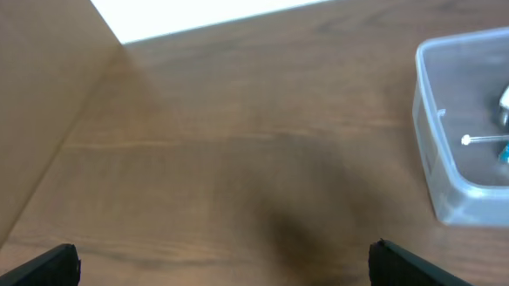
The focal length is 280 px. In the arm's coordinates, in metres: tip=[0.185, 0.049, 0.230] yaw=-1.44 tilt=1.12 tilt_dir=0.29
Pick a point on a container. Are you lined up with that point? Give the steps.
Container: pixel (462, 59)
Going straight down, the gripper lands: below the image
Gap right in the image ≈ 0.219 m
Gap up in the image ≈ 0.249 m
Image right, in the arm's axes = (cos(yaw), sin(yaw)) = (cos(-1.44), sin(-1.44)) = (0.130, -0.991)
Image up, in the arm's axes = (-sin(yaw), cos(yaw)) = (0.991, 0.130)
Move = gap right × image right + gap up × image up = 0.219 × (0.130, -0.991) + 0.249 × (0.991, 0.130) = (0.275, -0.185) m
Goal = tip + move = (0.185, 0.049) + (0.275, -0.185) = (0.460, -0.136) m
Length of the move = √(0.275² + (-0.185)²) = 0.331 m
Lined up (within 0.02 m)? 0.331 ≥ 0.02, so no
